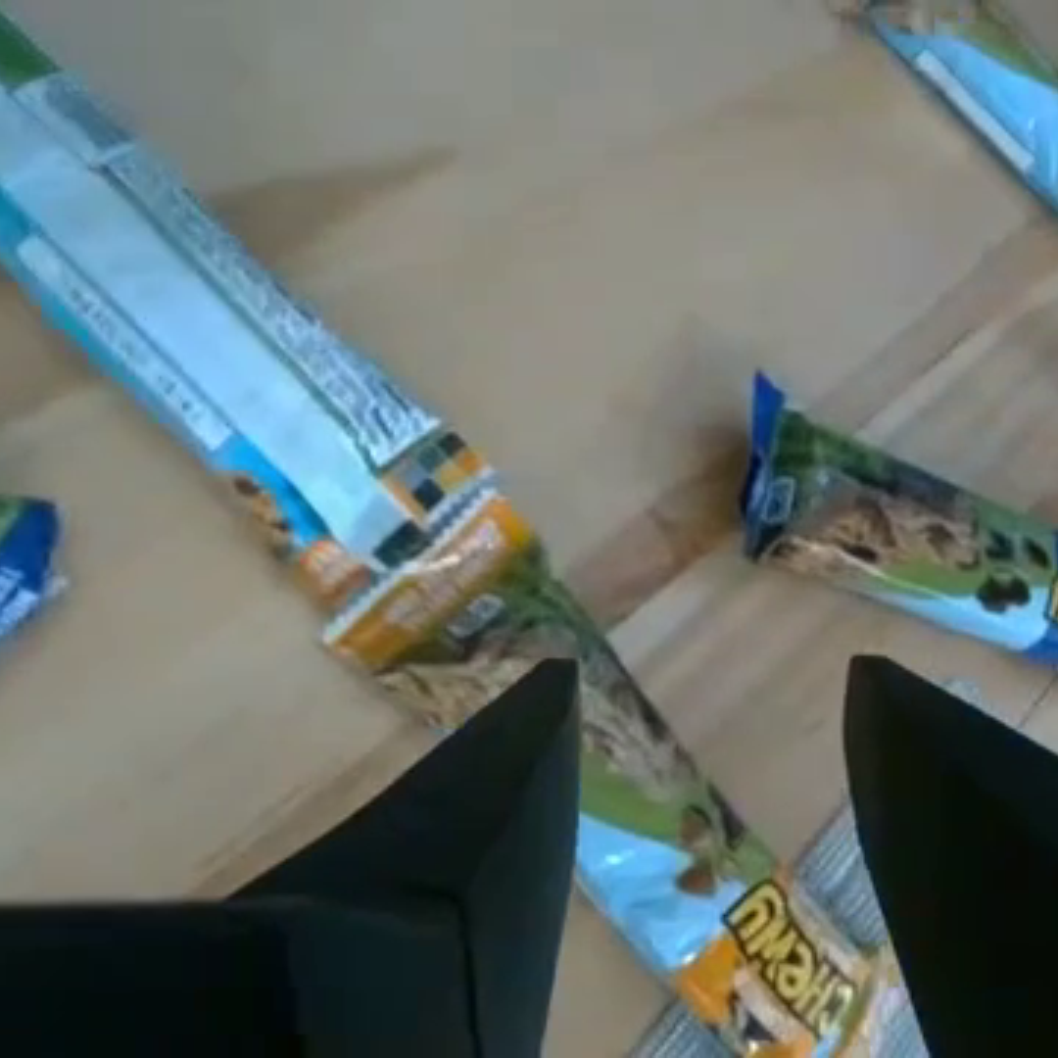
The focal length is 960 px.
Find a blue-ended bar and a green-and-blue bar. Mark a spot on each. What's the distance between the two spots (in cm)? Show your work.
Blue-ended bar: at (956, 559), depth ≈ 21.5 cm
Green-and-blue bar: at (677, 853), depth ≈ 17.1 cm
Gap across the image ≈ 8.3 cm
Depth gap = 21.5 - 17.1 = 4.4 cm
Total distance = sqrt(gap across the image^2 + depth gap^2) = sqrt(8.3^2 + 4.4^2) = 9.4 cm
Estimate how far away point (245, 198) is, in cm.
19.0
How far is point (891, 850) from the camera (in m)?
0.088
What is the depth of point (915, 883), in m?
0.083
